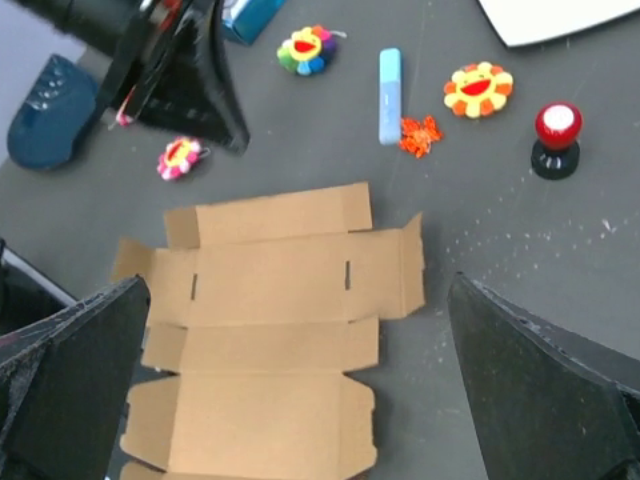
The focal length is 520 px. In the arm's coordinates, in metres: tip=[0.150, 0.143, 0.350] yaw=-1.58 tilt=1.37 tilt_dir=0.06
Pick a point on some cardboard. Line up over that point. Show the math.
Cardboard: at (274, 290)
Where the gripper would land: (442, 419)
Error right in the image ≈ -0.154 m
Error up in the image ≈ 0.130 m
Image right, in the arm's axes = (cos(yaw), sin(yaw)) = (cos(-1.58), sin(-1.58)) = (-0.009, -1.000)
Image up, in the arm's axes = (-sin(yaw), cos(yaw)) = (1.000, -0.009)
Move = error right · image right + error up · image up = -0.154 · (-0.009, -1.000) + 0.130 · (1.000, -0.009) = (0.131, 0.153) m
New position = tip + move = (0.150, 0.143) + (0.131, 0.153) = (0.281, 0.296) m
Distance to move = √(0.131² + 0.153²) = 0.201 m
Lined up before moving (within 0.02 m)? 0.201 ≥ 0.02, so no
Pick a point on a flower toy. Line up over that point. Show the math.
Flower toy: at (478, 90)
Where the gripper would land: (442, 419)
Error right in the image ≈ 0.075 m
Error up in the image ≈ 0.306 m
Image right, in the arm's axes = (cos(yaw), sin(yaw)) = (cos(-1.58), sin(-1.58)) = (-0.009, -1.000)
Image up, in the arm's axes = (-sin(yaw), cos(yaw)) = (1.000, -0.009)
Move = error right · image right + error up · image up = 0.075 · (-0.009, -1.000) + 0.306 · (1.000, -0.009) = (0.305, -0.078) m
New position = tip + move = (0.150, 0.143) + (0.305, -0.078) = (0.455, 0.065) m
Distance to move = √(0.305² + (-0.078)²) = 0.315 m
Lined up before moving (within 0.02 m)? 0.315 ≥ 0.02, so no
